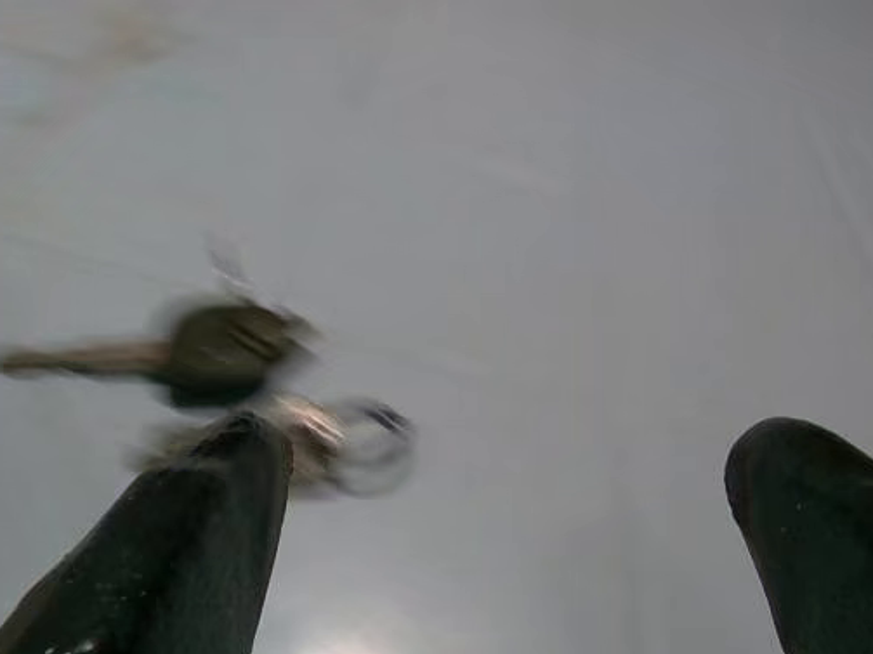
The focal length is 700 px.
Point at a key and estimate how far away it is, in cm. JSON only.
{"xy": [217, 356], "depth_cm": 19.3}
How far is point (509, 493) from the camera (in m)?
0.19
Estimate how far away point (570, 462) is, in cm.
19.6
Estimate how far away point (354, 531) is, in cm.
17.3
